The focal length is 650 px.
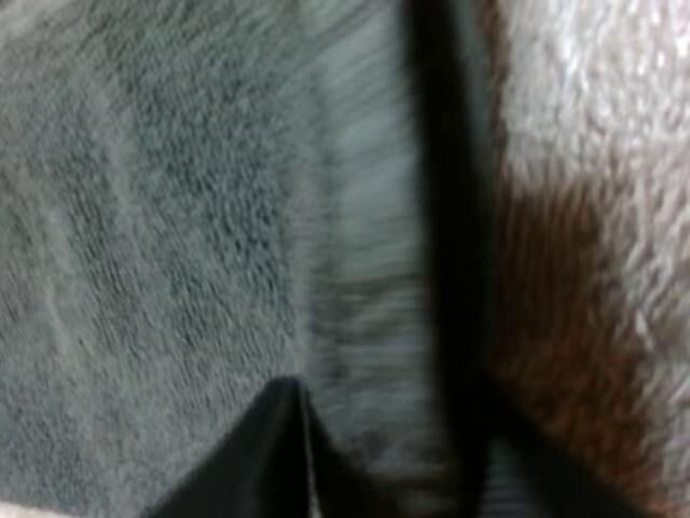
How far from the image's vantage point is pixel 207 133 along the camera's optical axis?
0.130 m

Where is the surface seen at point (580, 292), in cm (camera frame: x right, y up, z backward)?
(3.3, -0.4, -9.7)

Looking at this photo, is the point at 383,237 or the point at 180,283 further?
the point at 180,283

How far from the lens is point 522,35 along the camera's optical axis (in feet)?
0.297

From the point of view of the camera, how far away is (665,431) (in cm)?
9.3

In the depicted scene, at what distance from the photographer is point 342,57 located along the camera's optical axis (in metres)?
0.103

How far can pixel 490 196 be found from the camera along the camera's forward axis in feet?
0.334

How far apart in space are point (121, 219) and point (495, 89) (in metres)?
0.092

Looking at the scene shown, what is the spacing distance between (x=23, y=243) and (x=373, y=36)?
11.7cm

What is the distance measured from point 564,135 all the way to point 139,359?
112mm

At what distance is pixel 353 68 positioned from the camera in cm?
10.2

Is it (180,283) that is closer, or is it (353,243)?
(353,243)

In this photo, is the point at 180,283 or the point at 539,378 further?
the point at 180,283

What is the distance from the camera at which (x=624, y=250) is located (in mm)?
90

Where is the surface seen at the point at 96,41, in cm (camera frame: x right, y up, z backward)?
(-5.4, 4.8, -13.8)

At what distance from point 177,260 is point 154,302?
0.046ft

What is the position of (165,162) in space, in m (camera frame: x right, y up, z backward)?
(-0.039, 0.022, -0.138)

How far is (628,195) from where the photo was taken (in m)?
0.087

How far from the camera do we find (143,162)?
14.1cm

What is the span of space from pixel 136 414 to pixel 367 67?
0.106m

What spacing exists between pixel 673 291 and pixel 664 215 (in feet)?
0.034
